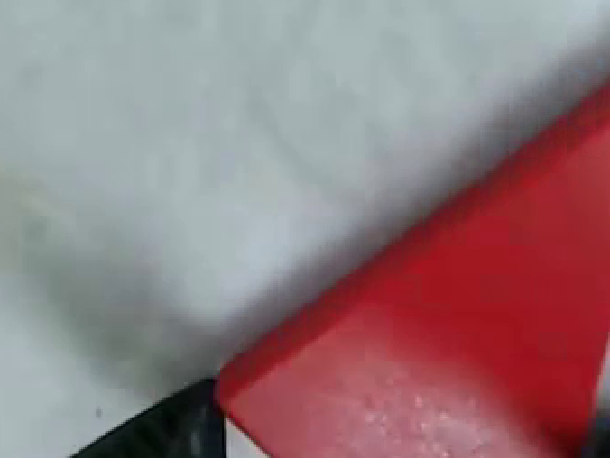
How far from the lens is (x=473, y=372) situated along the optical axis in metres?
0.127

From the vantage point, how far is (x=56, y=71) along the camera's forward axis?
114 mm

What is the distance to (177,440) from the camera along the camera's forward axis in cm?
11.0

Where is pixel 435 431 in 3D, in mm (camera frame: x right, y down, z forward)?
(21, 32, 130)

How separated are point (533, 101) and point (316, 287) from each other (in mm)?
42

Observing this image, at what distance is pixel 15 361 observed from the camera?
133 millimetres

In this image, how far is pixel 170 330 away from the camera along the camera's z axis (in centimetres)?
13.2

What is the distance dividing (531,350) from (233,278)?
0.047m

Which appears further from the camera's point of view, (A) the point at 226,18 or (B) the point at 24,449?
(B) the point at 24,449

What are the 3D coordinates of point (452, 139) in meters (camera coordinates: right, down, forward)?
(0.021, -0.013, 0.121)

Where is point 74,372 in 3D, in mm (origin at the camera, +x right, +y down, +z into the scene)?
(-39, 24, 135)

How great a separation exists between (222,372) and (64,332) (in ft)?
0.088

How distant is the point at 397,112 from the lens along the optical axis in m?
0.119

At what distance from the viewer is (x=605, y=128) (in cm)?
11.4

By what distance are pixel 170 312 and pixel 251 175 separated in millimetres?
27

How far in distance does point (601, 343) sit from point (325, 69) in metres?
0.059

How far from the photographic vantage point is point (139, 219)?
124mm

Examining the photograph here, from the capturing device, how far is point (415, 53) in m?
0.116

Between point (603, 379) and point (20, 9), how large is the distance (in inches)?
4.22
